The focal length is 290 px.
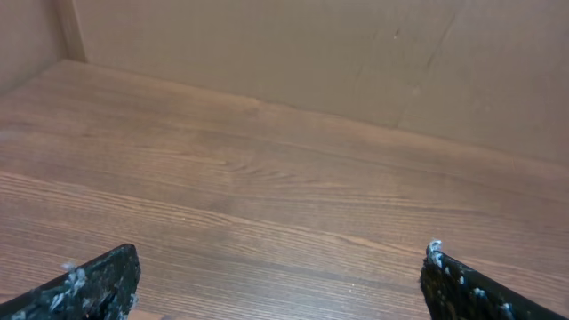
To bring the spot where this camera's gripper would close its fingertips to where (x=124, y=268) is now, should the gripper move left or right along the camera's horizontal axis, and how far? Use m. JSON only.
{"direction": "left", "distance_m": 0.048}

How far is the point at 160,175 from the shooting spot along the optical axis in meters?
0.504

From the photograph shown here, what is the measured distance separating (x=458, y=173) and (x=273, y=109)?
0.468m

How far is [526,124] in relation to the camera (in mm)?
742

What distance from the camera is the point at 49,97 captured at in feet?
1.968

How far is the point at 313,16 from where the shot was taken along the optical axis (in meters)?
0.619

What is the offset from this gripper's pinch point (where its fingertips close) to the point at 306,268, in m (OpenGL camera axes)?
(0.032, -0.126, -0.332)

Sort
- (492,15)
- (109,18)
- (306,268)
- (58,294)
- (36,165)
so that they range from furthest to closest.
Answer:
(109,18) → (492,15) → (36,165) → (306,268) → (58,294)

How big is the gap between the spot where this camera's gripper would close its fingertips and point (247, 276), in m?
0.335

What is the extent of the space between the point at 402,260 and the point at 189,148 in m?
0.435

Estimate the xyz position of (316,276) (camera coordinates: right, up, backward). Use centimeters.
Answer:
(4.6, -16.9, -42.1)

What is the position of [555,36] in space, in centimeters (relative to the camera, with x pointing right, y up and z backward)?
(56.9, 26.1, -60.5)

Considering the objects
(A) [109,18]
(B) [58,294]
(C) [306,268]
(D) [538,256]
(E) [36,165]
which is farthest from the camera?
(A) [109,18]

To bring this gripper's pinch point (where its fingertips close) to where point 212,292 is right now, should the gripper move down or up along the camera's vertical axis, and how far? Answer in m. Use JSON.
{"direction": "down", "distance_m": 0.139}

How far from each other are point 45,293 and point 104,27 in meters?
0.791

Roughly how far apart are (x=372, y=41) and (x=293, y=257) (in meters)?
0.495

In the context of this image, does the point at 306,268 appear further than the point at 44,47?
No

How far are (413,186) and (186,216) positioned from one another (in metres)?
0.457

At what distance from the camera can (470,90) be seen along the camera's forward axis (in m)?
0.696

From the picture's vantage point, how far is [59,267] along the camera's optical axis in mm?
364

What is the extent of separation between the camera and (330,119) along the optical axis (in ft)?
2.442

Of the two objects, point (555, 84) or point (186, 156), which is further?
point (555, 84)

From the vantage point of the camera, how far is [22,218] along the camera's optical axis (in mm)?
402

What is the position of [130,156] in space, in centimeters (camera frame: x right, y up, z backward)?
(-28.2, 0.6, -52.2)

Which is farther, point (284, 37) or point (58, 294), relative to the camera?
point (284, 37)

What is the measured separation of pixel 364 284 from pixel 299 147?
312mm

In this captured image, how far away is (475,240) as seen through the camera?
0.530 metres
